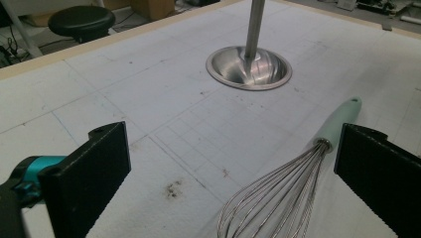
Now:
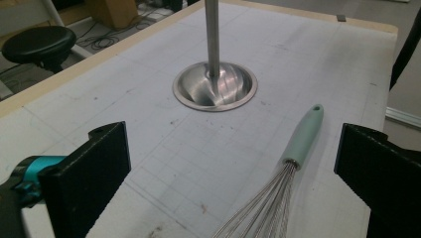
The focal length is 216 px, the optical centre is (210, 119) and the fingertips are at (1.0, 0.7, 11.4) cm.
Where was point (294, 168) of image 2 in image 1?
[325, 149]
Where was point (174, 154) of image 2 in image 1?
[201, 120]
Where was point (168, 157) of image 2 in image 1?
[195, 122]
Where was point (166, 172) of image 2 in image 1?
[191, 134]
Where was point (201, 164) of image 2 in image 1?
[227, 133]
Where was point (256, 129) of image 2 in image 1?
[287, 111]
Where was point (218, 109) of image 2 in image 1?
[250, 88]
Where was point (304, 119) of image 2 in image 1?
[339, 109]
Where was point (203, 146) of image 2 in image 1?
[231, 118]
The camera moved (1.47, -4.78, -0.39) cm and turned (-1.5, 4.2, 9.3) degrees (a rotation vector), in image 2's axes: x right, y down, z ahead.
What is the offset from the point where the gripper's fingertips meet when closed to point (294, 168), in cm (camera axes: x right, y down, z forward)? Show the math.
Same point in image 1: (325, 149)
Lens distortion: small
With the camera's turn undone = (325, 149) rotated by (1.5, -4.2, -9.3) degrees = (308, 125)
Disparity in y = 125 - 168 = -43 px
Pixels from centre = 125 - 119 = 6 px
Depth = (focal length × move down - pixels from centre × move ahead) / disparity = (216 × (-4.78) - 6 × (-0.39)) / (-43) = (-1032.48 - (-2.34)) / (-43) = -1030.14 / (-43) = 24.0 cm
Right of the camera = (x - centre x) × depth / focal length = (294 - 210) × 24.0 / 216 = 9.3 cm
Down from the camera = (y - centre y) × depth / focal length = (168 - 119) × 24.0 / 216 = 5.4 cm
Offset = (right, down, depth) - fingertips = (9.3, 5.4, 24.0) - (1.0, 0.7, 11.4) = (8.3, 4.7, 12.6) cm
If I closed now, would that point be between the fingertips? no
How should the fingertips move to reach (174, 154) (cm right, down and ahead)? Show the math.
Same point in image 1: (201, 120)
Lens distortion: small
With the camera's turn undone = (201, 120) rotated by (1.5, -4.2, -9.3) degrees = (185, 117)
Disparity in y = 117 - 154 = -37 px
Pixels from centre = 117 - 119 = -2 px
Depth = (focal length × move down - pixels from centre × move ahead) / disparity = (216 × (-4.78) - (-2) × (-0.39)) / (-37) = (-1032.48 - 0.78) / (-37) = -1033.26 / (-37) = 27.9 cm
Right of the camera = (x - centre x) × depth / focal length = (174 - 210) × 27.9 / 216 = -4.6 cm
Down from the camera = (y - centre y) × depth / focal length = (154 - 119) × 27.9 / 216 = 4.5 cm
Offset = (right, down, depth) - fingertips = (-4.6, 4.5, 27.9) - (1.0, 0.7, 11.4) = (-5.6, 3.8, 16.5) cm
If I closed now, would that point be between the fingertips? no
